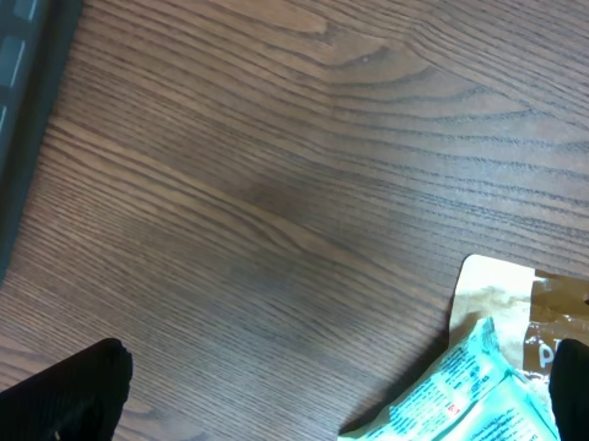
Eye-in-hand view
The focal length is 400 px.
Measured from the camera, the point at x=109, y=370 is 0.090 m away.
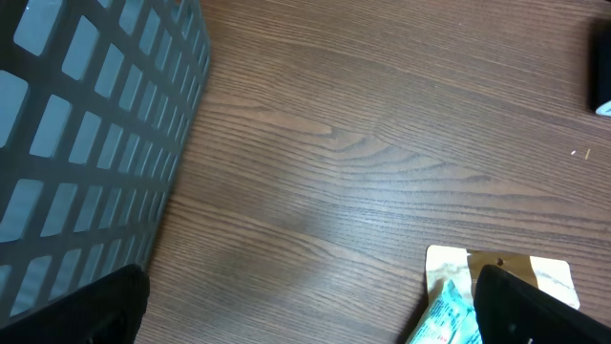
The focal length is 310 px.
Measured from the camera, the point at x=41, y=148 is 0.138 m away.
